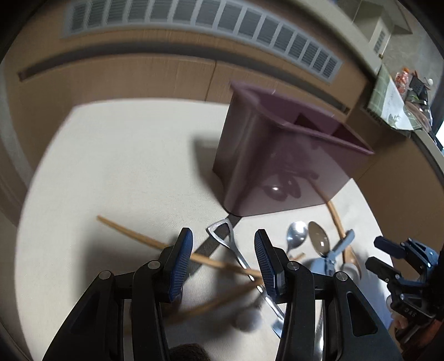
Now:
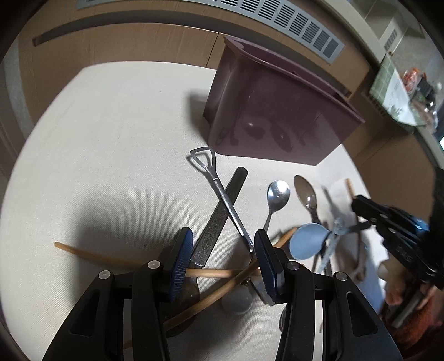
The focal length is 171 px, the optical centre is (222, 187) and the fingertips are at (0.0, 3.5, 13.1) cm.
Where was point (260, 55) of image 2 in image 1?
[275, 107]
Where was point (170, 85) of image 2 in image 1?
[172, 128]
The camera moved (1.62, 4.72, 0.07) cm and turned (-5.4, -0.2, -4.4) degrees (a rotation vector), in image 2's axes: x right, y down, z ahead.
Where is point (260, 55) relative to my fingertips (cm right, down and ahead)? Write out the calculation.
Match in image 1: (275, 107)
Lens distortion: too large to triangulate
Estimated depth ~ 14.1 cm
Right of the camera ~ 4.1 cm
Down from the camera ~ -14.4 cm
Offset = (right, down, depth) - fingertips = (4.1, -14.4, 14.1) - (0.0, 3.5, 13.1) = (4.1, -17.9, 1.0) cm
Between the fingers? no
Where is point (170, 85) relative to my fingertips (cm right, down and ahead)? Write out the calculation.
Match in image 1: (172, 128)
Lens distortion: too large to triangulate
Estimated depth ~ 21.2 cm
Right of the camera ~ -7.7 cm
Down from the camera ~ -15.2 cm
Offset = (right, down, depth) - fingertips = (-7.7, -15.2, 21.2) - (0.0, 3.5, 13.1) = (-7.7, -18.7, 8.1) cm
Between the fingers? no
